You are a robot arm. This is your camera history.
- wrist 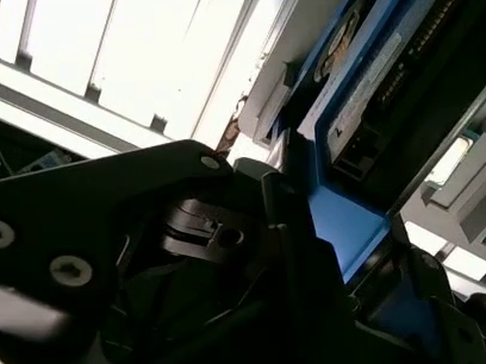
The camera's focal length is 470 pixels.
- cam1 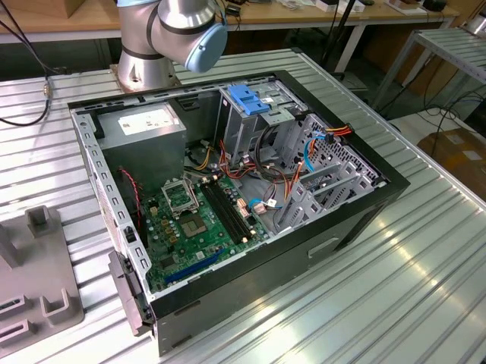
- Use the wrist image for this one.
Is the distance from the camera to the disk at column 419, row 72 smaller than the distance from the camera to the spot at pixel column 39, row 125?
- Yes.
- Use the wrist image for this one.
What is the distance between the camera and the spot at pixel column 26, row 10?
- 262 mm.
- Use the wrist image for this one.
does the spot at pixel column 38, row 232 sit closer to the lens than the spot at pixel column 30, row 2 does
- Yes.
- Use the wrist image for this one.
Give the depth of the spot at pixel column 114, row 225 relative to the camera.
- 84 mm.
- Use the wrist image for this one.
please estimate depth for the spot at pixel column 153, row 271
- 100 mm.
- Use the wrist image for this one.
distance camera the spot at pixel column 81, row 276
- 70 mm.
